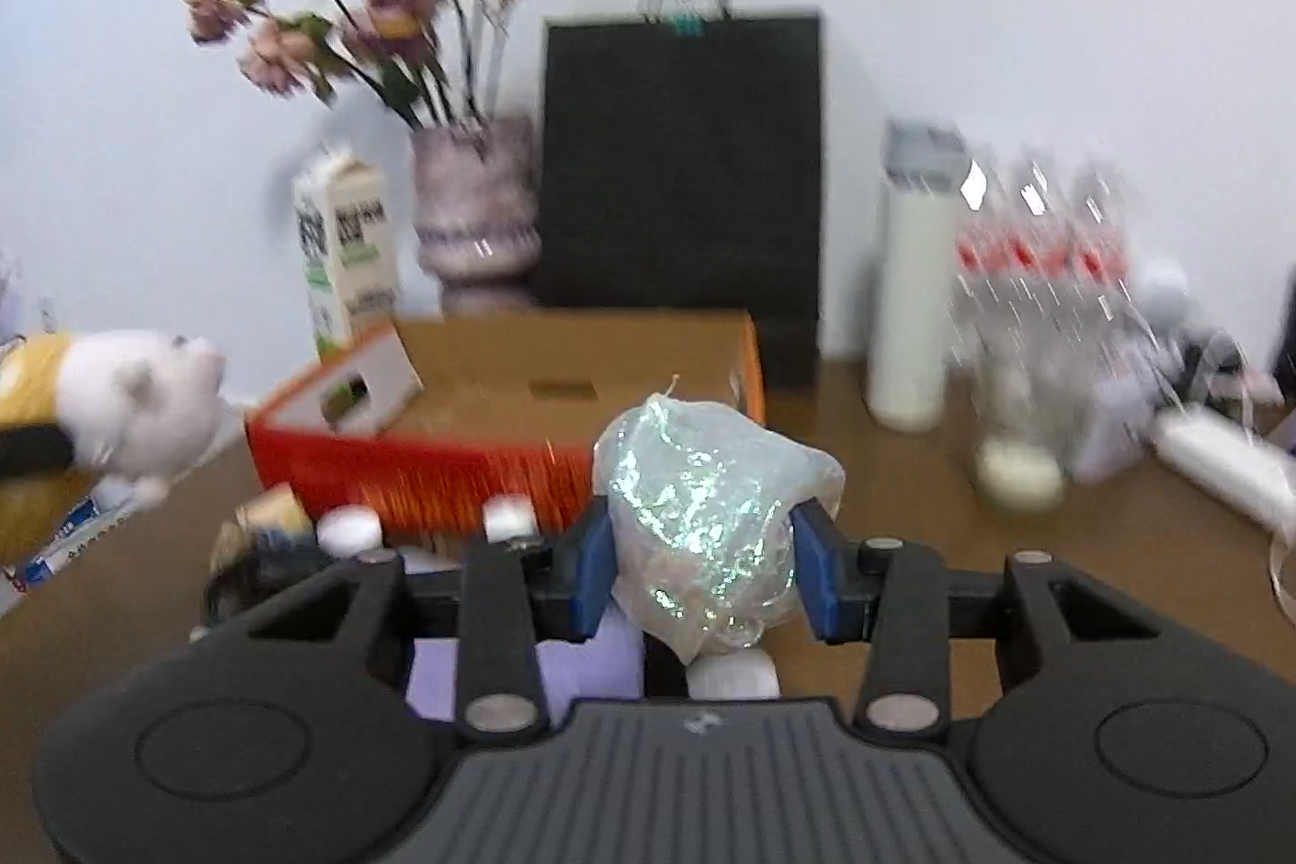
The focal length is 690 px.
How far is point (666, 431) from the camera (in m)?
0.14
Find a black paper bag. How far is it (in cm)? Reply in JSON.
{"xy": [680, 165], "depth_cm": 56.4}
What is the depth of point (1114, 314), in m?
0.58
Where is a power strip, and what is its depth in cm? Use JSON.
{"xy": [1236, 470], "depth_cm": 38.4}
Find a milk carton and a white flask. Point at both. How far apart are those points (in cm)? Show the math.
Milk carton: at (345, 248), depth ~ 55.2 cm
White flask: at (914, 277), depth ~ 49.7 cm
Gap in the image plane ~ 48.4 cm
Depth gap = 55.2 - 49.7 = 5.5 cm
Straight-line distance = sqrt(gap in the image plane**2 + depth gap**2) = sqrt(48.4**2 + 5.5**2) = 48.7 cm
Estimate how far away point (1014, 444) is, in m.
0.41
